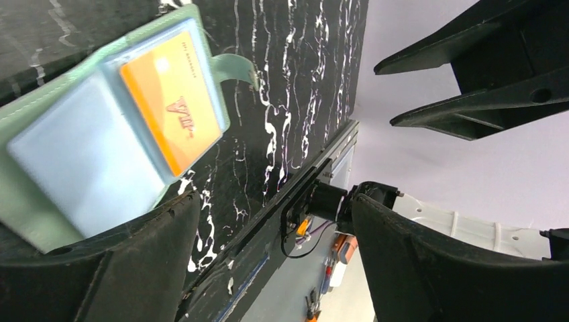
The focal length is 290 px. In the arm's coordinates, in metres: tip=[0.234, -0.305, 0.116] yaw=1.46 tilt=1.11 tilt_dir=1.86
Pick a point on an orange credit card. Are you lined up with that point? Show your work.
Orange credit card: at (162, 77)
Spot straight below the gripper: (149, 157)
Gap right in the image ≈ 0.019 m
Gap up in the image ≈ 0.047 m
Image right, in the arm's axes = (cos(yaw), sin(yaw)) = (cos(1.46), sin(1.46)) = (0.111, 0.994)
Image up, in the arm's axes = (-sin(yaw), cos(yaw)) = (-0.994, 0.111)
Move = gap right * image right + gap up * image up = 0.019 * (0.111, 0.994) + 0.047 * (-0.994, 0.111) = (-0.045, 0.024) m
Target = tip + move = (0.234, -0.305) + (-0.045, 0.024) = (0.189, -0.281) m
Length of the move = sqrt((-0.045)^2 + 0.024^2) = 0.051 m
Lined up (within 0.02 m)? 0.051 >= 0.02, so no
